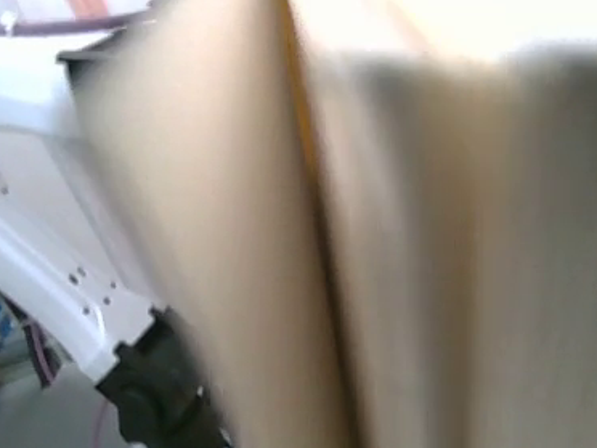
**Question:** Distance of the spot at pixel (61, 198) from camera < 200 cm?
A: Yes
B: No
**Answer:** A: Yes

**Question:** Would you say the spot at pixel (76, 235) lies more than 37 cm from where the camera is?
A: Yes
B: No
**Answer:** A: Yes

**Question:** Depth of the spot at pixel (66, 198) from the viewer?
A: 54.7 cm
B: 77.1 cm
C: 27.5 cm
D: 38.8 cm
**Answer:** B: 77.1 cm

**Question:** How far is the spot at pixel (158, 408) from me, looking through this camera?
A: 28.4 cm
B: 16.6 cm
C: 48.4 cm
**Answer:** C: 48.4 cm

